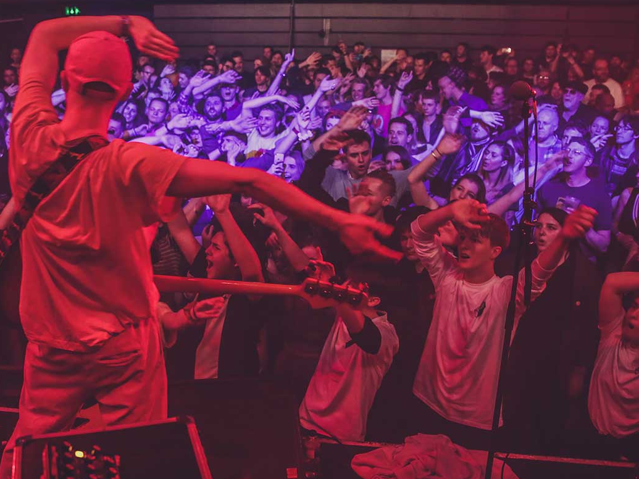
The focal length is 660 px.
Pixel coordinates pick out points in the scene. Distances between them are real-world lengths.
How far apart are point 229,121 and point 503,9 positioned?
6126mm

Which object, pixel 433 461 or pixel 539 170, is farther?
pixel 539 170

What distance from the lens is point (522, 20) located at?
10290mm

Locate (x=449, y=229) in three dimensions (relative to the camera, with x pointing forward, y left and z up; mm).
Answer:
(4007, -780, 61)

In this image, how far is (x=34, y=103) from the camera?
2047 mm

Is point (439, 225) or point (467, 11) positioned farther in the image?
point (467, 11)

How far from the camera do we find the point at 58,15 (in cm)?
1102

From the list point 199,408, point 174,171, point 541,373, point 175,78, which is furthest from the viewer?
point 175,78

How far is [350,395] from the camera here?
3.85 m

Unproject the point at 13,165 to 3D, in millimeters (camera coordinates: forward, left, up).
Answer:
(1994, 952, 231)

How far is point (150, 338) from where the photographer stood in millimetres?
2091

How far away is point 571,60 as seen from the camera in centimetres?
783

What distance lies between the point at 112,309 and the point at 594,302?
10.3ft

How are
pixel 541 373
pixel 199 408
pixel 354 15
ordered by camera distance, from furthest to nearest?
pixel 354 15 → pixel 541 373 → pixel 199 408

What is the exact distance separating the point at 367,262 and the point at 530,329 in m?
1.03

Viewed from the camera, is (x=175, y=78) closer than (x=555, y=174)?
No

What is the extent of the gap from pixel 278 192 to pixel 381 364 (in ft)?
7.80

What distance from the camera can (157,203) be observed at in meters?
1.80

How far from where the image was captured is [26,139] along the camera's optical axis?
1.97 m

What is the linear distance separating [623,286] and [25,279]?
3.15 meters

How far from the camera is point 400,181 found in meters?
4.72

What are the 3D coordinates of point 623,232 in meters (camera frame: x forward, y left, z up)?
(4.51, -2.02, 0.05)

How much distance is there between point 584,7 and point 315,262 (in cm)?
974
